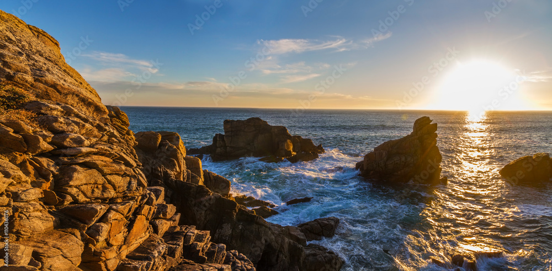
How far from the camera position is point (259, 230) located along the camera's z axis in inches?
627

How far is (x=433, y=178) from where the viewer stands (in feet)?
119

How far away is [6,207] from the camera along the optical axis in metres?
7.35

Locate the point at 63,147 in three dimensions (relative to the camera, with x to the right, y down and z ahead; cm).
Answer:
(-810, 46, 984)

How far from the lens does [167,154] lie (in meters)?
18.9

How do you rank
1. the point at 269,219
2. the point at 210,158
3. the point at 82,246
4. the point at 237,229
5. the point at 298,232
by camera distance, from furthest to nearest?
1. the point at 210,158
2. the point at 269,219
3. the point at 298,232
4. the point at 237,229
5. the point at 82,246

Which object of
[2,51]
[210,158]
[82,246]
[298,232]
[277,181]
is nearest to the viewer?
[82,246]

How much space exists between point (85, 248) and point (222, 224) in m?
7.84

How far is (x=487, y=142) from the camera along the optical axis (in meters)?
72.4

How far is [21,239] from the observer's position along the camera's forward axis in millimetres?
7441

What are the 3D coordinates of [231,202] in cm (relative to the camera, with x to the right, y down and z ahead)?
(-282, 423, 1622)

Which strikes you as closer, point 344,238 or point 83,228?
point 83,228

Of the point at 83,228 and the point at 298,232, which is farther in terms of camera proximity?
the point at 298,232

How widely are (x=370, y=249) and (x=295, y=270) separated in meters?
7.70

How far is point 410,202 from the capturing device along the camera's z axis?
2955 cm

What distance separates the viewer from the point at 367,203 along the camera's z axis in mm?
29219

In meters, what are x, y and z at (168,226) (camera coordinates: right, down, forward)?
(-5.27, 4.42, 12.62)

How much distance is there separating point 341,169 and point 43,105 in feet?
125

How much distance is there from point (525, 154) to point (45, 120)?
73.1 meters

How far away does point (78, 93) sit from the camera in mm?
12609

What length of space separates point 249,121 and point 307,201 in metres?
27.0

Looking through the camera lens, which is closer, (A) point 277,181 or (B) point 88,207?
(B) point 88,207

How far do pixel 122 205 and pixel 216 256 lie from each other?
489 centimetres
